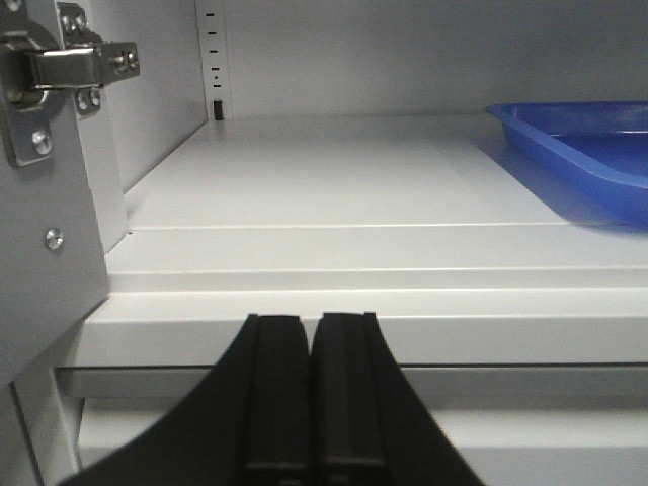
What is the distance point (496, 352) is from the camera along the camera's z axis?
20.6 centimetres

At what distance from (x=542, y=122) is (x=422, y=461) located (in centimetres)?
45.9

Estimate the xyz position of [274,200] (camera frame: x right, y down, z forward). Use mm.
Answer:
(-26, -13, 327)

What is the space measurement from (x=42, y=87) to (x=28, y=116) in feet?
0.04

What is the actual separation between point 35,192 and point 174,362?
0.09 metres

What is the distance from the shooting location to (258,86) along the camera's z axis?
605 mm

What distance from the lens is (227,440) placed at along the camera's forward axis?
0.237 ft

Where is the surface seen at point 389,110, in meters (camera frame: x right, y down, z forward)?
(0.092, -0.136, 0.615)

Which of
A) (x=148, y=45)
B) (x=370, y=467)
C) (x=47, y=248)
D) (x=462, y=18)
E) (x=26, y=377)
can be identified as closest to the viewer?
(x=370, y=467)

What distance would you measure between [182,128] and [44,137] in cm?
33.5

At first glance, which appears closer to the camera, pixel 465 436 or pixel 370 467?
pixel 370 467

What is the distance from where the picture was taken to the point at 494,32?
0.58 meters

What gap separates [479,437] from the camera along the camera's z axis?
0.728 feet

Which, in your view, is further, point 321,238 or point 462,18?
point 462,18

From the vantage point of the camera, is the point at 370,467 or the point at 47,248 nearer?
the point at 370,467

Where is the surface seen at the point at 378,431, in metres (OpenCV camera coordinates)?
(0.010, 0.033, 0.078)

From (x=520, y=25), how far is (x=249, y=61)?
0.32 m

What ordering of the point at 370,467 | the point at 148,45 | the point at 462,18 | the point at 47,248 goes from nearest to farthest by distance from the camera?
the point at 370,467 → the point at 47,248 → the point at 148,45 → the point at 462,18

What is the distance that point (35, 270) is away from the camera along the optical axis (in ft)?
0.57

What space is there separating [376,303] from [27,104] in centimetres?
14.8

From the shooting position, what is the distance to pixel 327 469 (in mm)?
72

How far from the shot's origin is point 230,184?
0.36 meters

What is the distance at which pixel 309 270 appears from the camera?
22.8cm
